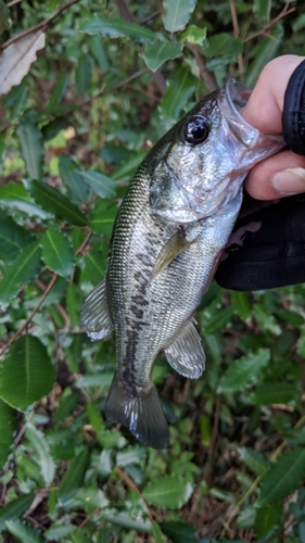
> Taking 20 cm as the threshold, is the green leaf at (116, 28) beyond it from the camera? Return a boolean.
True
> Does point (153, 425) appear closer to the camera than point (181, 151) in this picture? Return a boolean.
False
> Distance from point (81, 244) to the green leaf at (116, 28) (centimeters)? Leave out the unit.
14
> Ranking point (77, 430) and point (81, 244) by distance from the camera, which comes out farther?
point (77, 430)
